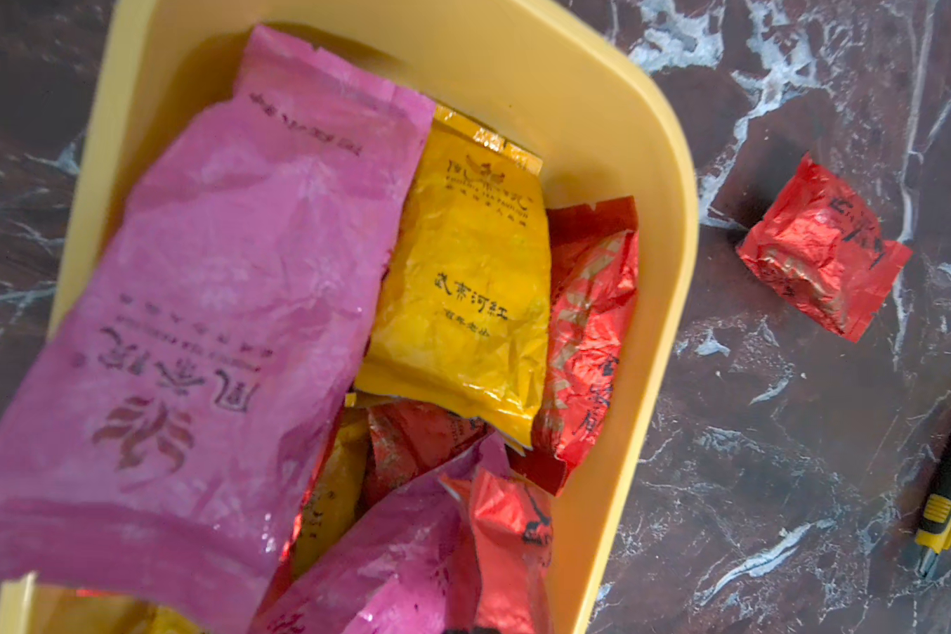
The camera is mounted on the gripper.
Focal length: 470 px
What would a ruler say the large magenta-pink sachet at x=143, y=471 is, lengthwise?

0.133 meters.

